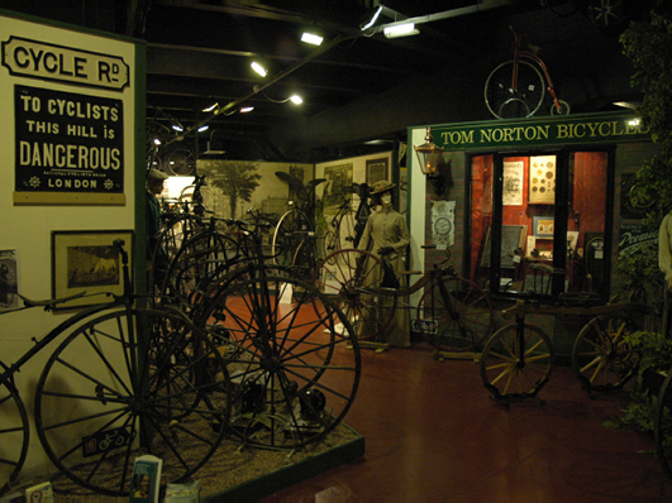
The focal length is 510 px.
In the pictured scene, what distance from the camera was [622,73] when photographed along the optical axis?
6.15 meters

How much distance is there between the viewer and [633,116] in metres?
5.23

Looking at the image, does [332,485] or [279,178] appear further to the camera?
[279,178]

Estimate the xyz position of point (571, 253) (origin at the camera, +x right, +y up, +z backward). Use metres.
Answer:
(2.60, -0.02, -5.77)

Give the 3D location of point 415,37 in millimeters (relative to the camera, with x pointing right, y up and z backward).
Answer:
(1107, 2985, -7191)

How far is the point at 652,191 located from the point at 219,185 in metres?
7.54

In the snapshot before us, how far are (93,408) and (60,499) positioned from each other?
1.81 feet

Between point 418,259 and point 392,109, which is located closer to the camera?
point 418,259

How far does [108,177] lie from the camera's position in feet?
9.97

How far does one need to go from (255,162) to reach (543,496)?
8.52 m

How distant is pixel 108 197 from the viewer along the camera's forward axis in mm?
3044

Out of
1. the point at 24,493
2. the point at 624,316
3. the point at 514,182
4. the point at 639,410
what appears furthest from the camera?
the point at 514,182

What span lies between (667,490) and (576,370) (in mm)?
1568

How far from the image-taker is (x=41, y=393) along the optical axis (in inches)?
100

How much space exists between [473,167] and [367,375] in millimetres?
2742

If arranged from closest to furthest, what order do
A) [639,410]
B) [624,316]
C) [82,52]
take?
[82,52]
[639,410]
[624,316]

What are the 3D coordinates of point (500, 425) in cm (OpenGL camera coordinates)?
(128, -136, -405)

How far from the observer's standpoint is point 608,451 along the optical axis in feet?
11.9

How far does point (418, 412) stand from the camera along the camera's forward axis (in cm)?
429

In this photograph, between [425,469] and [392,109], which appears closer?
[425,469]

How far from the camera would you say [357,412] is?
428 centimetres

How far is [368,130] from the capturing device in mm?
9780

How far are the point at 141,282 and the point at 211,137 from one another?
401 inches
